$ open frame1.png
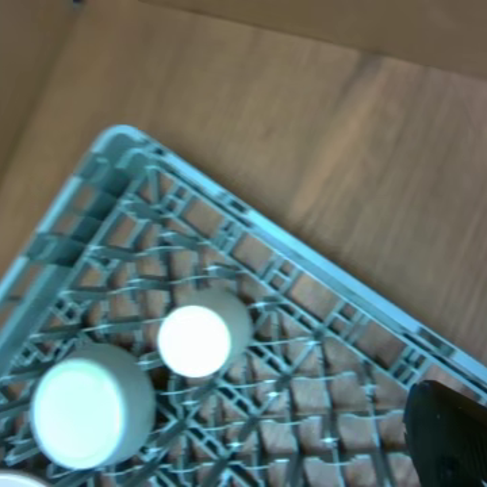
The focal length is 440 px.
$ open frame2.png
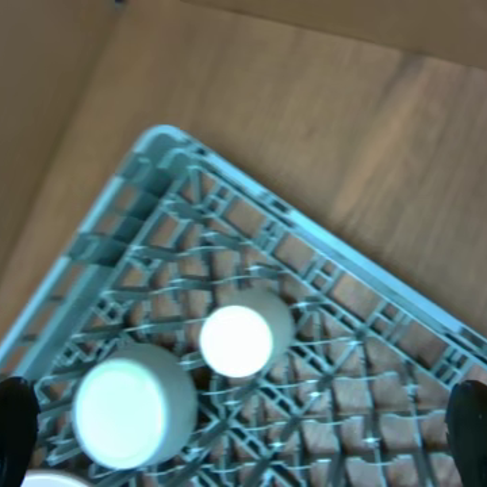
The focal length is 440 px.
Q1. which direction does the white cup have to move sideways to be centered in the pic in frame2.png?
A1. right

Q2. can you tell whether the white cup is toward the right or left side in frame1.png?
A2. left

